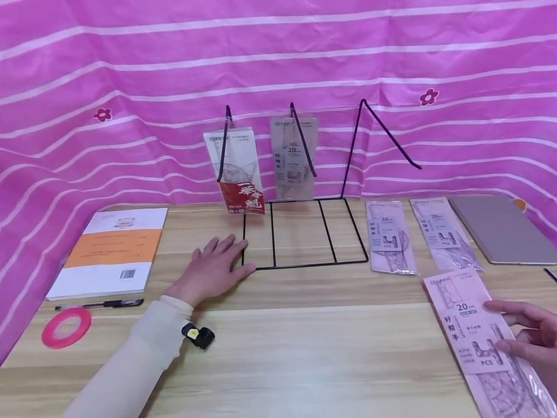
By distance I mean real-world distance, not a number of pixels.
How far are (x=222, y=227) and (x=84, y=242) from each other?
0.940 ft

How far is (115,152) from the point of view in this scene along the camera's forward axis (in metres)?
0.542

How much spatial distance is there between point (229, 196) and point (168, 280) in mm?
215

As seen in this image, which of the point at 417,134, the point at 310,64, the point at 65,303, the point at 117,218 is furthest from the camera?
the point at 117,218

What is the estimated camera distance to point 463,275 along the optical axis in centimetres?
45.4

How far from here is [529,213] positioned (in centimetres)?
62.4

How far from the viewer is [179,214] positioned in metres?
0.657

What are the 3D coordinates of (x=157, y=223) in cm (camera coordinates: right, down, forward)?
(-27.3, 3.7, 61.6)

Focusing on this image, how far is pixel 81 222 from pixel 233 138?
16.96 inches

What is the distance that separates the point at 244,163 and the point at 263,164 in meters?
0.104

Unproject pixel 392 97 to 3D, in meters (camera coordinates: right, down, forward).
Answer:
(0.201, -0.217, 0.472)

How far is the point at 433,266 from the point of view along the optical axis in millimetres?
522

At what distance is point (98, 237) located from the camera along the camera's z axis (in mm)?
582

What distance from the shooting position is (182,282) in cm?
43.2

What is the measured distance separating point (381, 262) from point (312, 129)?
314mm

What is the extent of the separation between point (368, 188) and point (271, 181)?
242mm

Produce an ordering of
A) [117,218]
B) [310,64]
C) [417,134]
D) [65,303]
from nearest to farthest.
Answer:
[310,64]
[65,303]
[417,134]
[117,218]

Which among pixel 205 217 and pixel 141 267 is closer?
pixel 141 267

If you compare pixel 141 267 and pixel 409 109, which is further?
pixel 141 267

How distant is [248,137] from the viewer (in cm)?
44.4

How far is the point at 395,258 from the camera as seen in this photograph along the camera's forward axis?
536mm

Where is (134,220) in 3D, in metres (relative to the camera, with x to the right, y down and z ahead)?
(-0.328, 0.030, 0.624)

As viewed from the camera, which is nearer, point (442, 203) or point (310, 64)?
point (310, 64)
